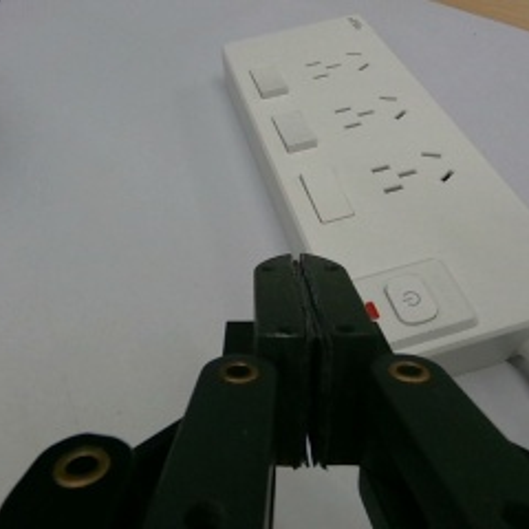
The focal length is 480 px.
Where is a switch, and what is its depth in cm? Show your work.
Position in the image: (413, 303)
Opposite edges: (399, 275), (423, 323)
Size in pixels = √((423 − 399)² + (323 − 275)²) = 54 px
True size ≈ 1.8 cm
Distance from the camera = focal length × true size ÷ size in pixels = 480 × 1.8 ÷ 54 = 16.0 cm
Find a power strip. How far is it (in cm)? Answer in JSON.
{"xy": [397, 203], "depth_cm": 18.8}
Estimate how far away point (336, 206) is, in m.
0.190
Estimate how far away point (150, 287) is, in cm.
20.7
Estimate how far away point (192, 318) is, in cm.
19.6
